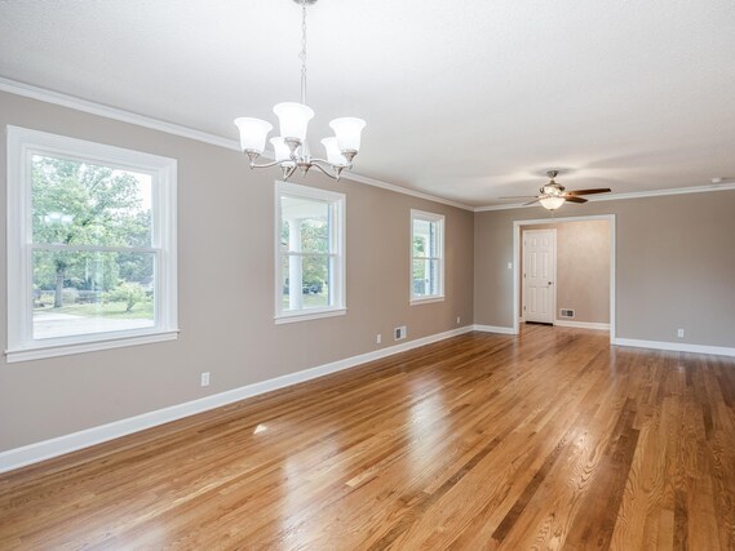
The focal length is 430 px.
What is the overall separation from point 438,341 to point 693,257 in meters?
4.05

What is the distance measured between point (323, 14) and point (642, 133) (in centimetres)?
308

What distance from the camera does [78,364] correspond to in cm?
317

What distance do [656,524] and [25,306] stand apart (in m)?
3.98

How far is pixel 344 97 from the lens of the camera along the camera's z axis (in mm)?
2981

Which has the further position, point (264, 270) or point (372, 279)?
point (372, 279)

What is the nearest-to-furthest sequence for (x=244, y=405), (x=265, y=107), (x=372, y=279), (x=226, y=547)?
(x=226, y=547), (x=265, y=107), (x=244, y=405), (x=372, y=279)

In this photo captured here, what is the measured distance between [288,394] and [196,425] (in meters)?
1.02

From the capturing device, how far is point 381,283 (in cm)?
606

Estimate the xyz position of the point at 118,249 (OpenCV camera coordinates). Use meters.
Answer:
(-1.92, -0.20, 3.38)

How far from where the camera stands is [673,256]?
6.41 metres

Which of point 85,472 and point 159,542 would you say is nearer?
point 159,542

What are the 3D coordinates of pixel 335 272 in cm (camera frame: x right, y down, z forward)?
(-39, -3, 535)

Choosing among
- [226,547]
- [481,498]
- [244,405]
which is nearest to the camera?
[226,547]

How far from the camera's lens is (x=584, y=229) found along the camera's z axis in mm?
8985

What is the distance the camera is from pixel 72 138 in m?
3.12

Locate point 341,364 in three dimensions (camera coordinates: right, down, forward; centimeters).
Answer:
(-32, 112, 542)

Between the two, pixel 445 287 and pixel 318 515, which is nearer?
pixel 318 515

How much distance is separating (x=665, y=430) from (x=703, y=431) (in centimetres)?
28

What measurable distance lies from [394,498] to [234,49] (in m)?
2.66

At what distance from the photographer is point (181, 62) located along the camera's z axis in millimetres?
2533

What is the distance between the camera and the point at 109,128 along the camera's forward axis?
3302 mm

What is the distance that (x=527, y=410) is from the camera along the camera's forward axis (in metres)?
3.85
